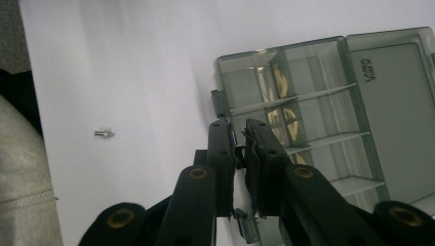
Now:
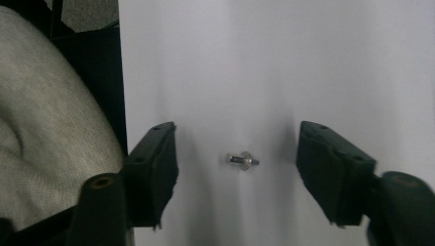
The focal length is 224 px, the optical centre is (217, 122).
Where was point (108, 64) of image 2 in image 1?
[36, 96]
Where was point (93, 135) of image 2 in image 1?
[27, 141]
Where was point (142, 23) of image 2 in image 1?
[45, 73]
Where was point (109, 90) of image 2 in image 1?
[38, 113]
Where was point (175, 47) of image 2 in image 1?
[65, 84]
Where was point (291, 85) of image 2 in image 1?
[127, 95]
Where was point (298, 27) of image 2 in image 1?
[126, 67]
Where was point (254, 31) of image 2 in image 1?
[105, 71]
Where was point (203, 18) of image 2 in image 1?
[78, 68]
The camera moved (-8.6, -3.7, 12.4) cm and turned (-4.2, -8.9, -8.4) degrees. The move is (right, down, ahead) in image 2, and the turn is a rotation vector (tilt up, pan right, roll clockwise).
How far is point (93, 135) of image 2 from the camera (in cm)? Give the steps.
Match in image 1: (27, 141)
Lens distortion: small
Corrected for the turn = (27, 141) rotated by (4.2, 8.9, 8.4) degrees = (81, 101)
Shift in y = 101 - 135 = -34 px
Pixels from centre = 101 - 122 = -21 px
Depth = (focal length · move down - pixels from centre · move ahead) / shift = (224 · (-3.7) - (-21) · 12.4) / (-34) = (-828.8 - (-260.4)) / (-34) = -568.4 / (-34) = 16.7 cm
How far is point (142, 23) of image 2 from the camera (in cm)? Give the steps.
Match in image 1: (45, 73)
Lens distortion: small
Corrected for the turn = (45, 73) rotated by (4.2, 8.9, 8.4) degrees = (101, 41)
Shift in x = 101 - 142 = -41 px
Pixels from centre = 101 - 217 = -116 px
Depth = (focal length · move right - pixels from centre · move ahead) / shift = (224 · (-8.6) - (-116) · 12.4) / (-41) = (-1926.4 - (-1438.4)) / (-41) = -488 / (-41) = 11.9 cm
